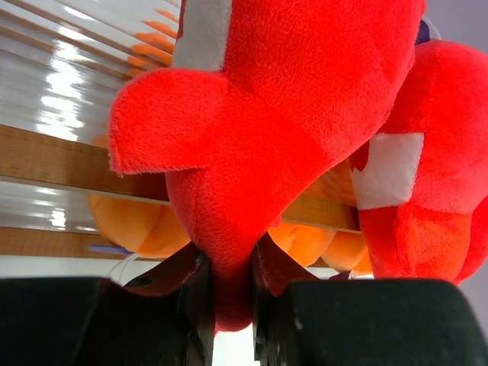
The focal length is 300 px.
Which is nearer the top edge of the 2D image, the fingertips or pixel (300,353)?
the fingertips
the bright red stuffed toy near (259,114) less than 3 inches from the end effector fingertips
yep
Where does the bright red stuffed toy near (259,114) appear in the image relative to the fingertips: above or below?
above
